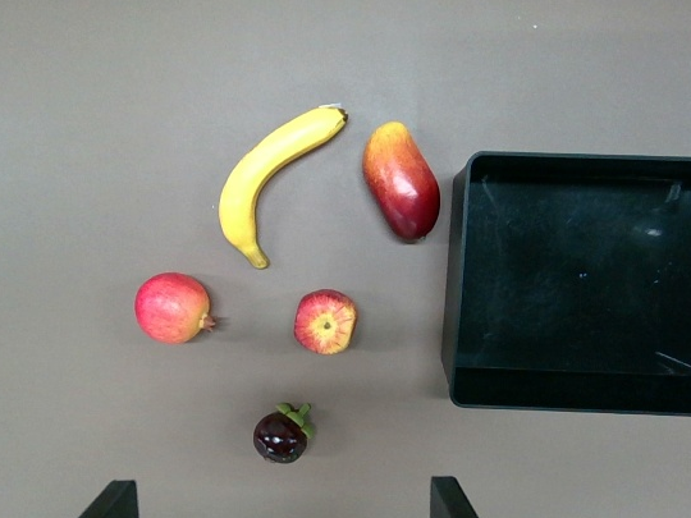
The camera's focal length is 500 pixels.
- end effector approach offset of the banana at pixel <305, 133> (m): 0.362
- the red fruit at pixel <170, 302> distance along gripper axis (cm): 34.8
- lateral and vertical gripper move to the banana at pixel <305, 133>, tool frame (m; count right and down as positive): (-0.004, -0.204)
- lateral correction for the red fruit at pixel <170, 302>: left
